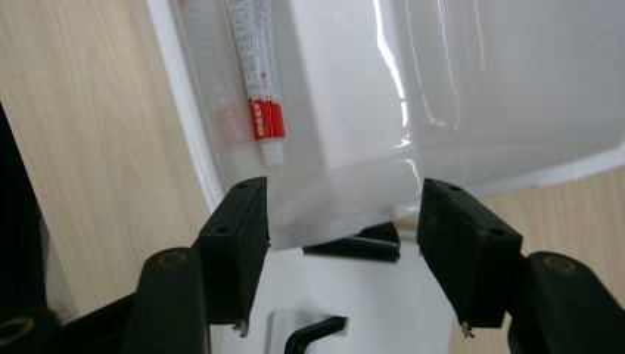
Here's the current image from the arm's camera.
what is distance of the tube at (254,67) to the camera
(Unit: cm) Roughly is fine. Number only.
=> 22
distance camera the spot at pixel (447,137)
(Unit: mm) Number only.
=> 250
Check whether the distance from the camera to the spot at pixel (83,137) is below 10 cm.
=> No
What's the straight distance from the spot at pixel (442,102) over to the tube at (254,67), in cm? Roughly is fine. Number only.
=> 14
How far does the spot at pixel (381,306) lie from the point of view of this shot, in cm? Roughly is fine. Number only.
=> 24
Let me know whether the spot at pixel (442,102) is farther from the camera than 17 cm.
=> Yes
